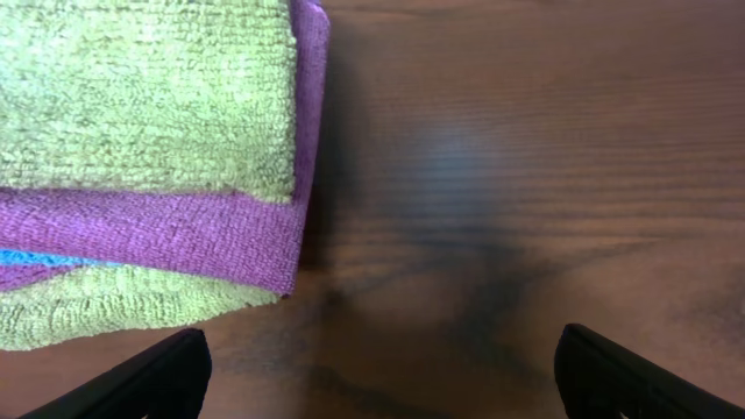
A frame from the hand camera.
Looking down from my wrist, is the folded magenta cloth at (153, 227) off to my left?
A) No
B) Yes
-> B
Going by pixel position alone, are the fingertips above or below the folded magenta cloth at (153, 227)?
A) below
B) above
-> A
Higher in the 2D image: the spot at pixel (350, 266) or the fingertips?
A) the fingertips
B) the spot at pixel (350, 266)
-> B
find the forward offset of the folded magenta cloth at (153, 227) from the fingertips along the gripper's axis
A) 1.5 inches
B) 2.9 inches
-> A
